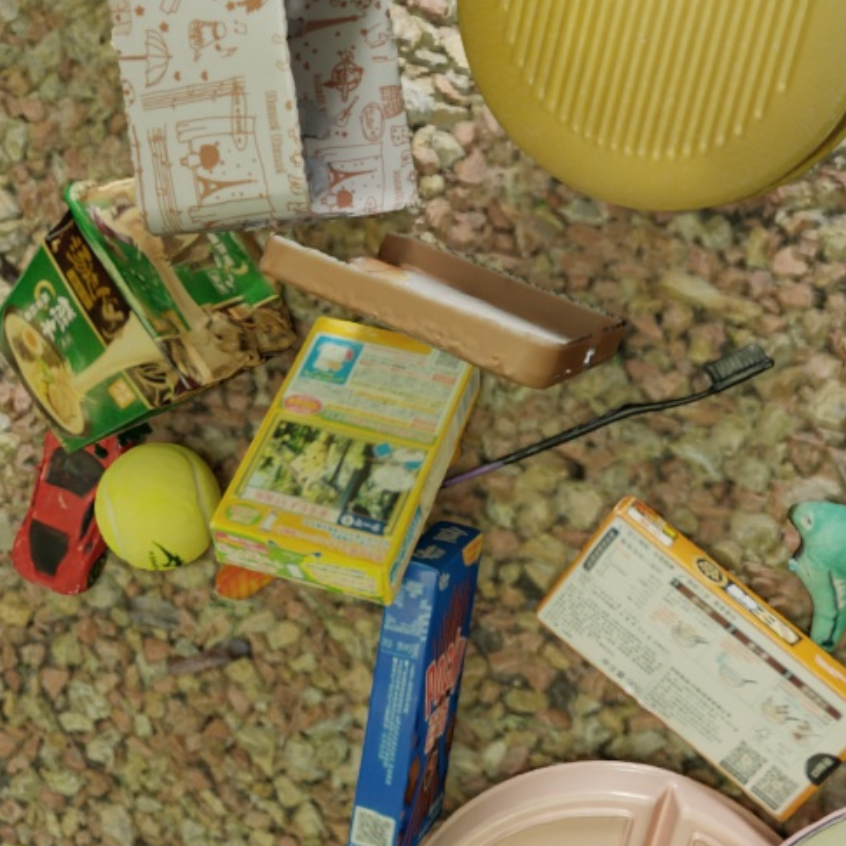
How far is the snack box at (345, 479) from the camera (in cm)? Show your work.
Edges: (400, 333), (292, 581)
Actual size ≈ 12.8 cm
Size in pixels = sqrt((400 - 292)^2 + (581 - 333)^2) = 270 px
Focal length ≈ 1600 px
Depth = focal length * actual size / size in pixels = 1600 * 12.8 / 270 = 75.9 cm
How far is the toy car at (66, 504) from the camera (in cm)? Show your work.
Edges: (105, 438), (59, 594)
Actual size ≈ 8.7 cm
Size in pixels = sqrt((105 - 59)^2 + (594 - 438)^2) = 163 px
Depth = focal length * actual size / size in pixels = 1600 * 8.7 / 163 = 85.4 cm
